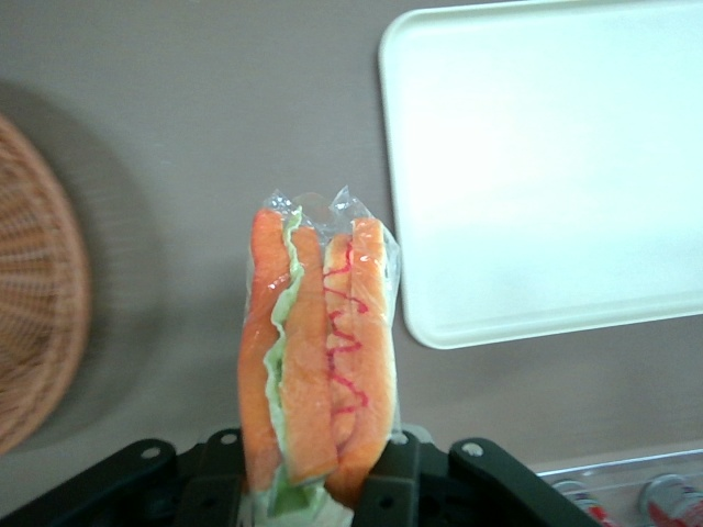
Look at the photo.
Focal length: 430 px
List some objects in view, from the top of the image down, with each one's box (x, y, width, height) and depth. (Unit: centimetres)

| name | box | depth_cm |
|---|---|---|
| white tray | [380, 0, 323, 348] | 35.1 |
| brown wicker basket | [0, 115, 90, 338] | 31.9 |
| red and white can | [553, 480, 67, 47] | 39.3 |

